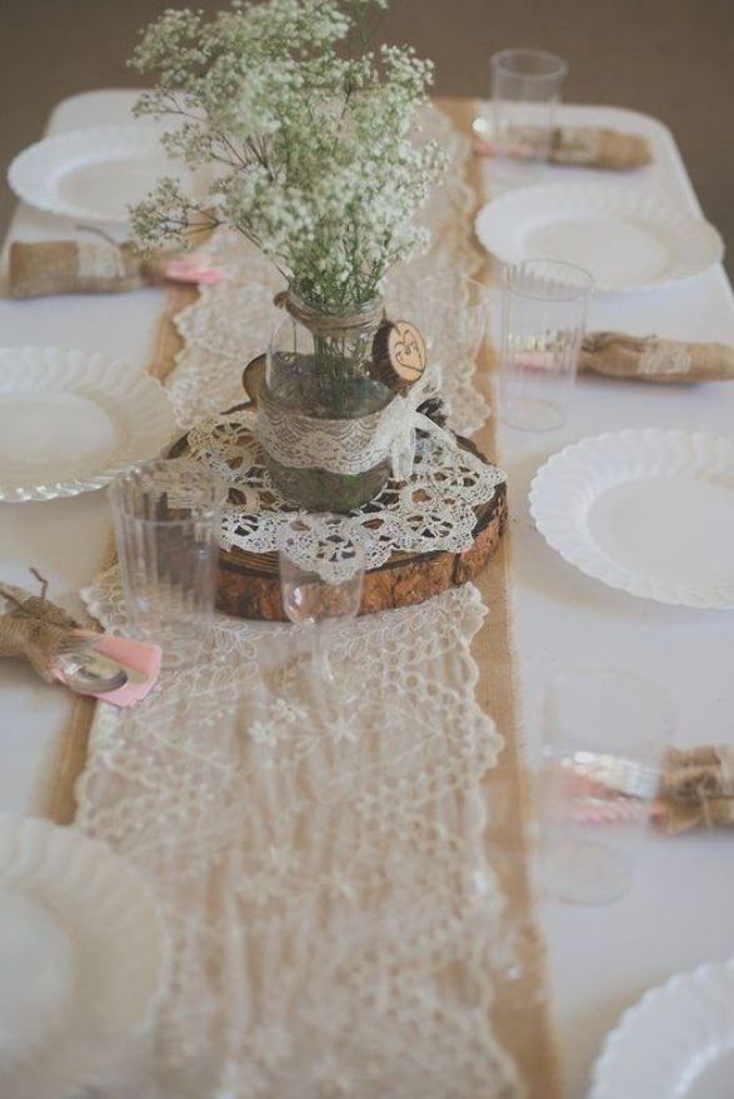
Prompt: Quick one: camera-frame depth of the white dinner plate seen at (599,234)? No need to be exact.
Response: around 2.1 metres

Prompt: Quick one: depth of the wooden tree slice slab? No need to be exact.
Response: around 1.5 metres

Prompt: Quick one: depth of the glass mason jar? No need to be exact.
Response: around 1.6 metres

